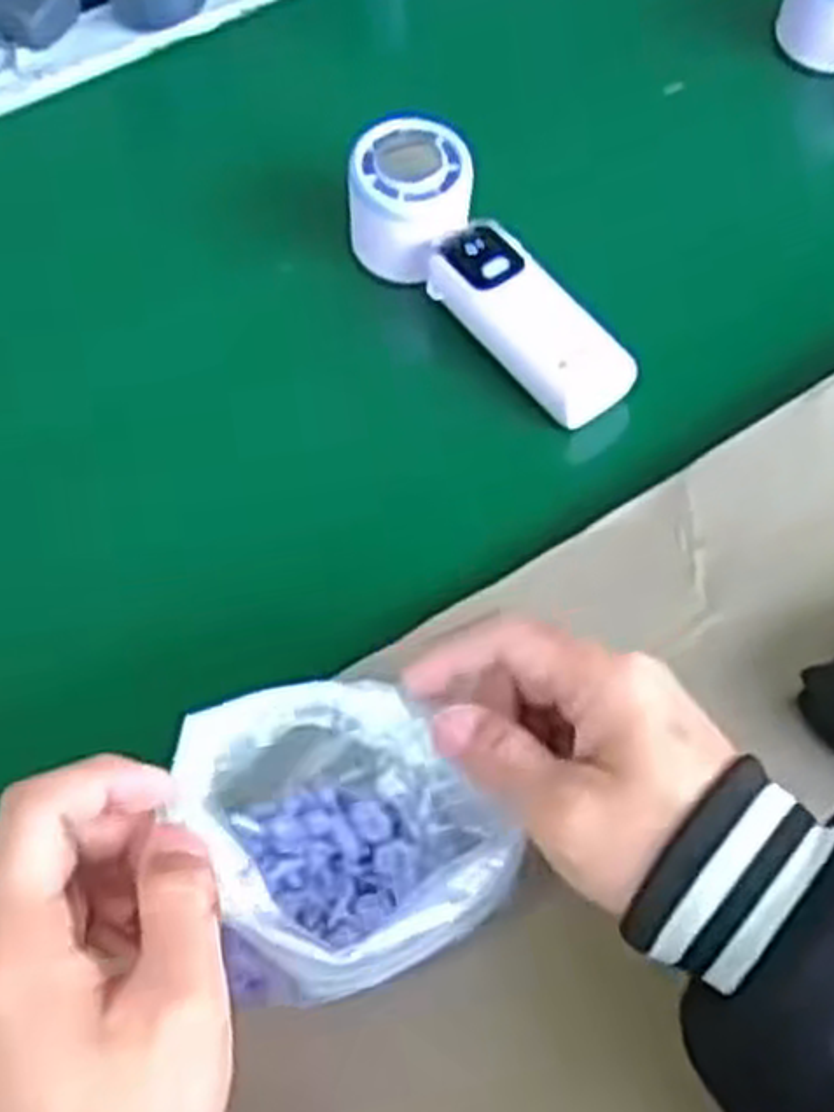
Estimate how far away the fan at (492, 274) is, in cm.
59.1
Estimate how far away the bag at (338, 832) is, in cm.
41.8
